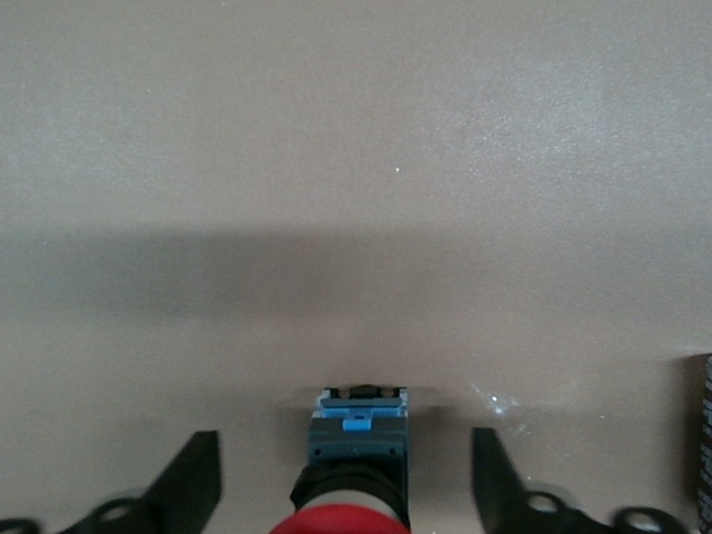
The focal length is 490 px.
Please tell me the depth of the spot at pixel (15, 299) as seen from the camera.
~7.4 in
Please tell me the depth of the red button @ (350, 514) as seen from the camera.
~4.3 in
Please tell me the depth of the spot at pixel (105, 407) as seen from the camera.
~7.5 in
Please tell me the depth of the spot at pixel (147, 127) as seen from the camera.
~6.9 in
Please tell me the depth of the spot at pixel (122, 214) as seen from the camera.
~7.1 in
